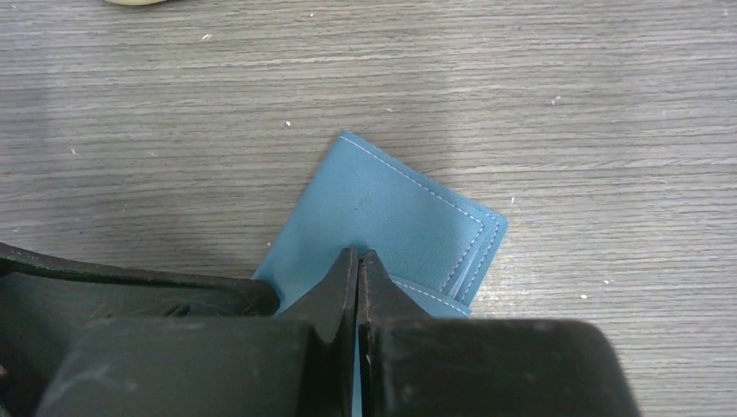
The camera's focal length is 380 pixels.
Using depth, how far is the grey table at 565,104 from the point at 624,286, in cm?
That's roughly 8.2 centimetres.

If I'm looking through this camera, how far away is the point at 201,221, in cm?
It's about 16.3 centimetres away.

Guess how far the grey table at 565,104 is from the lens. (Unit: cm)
Depth: 16.1 centimetres.

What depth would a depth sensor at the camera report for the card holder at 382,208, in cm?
About 14.9 centimetres from the camera.

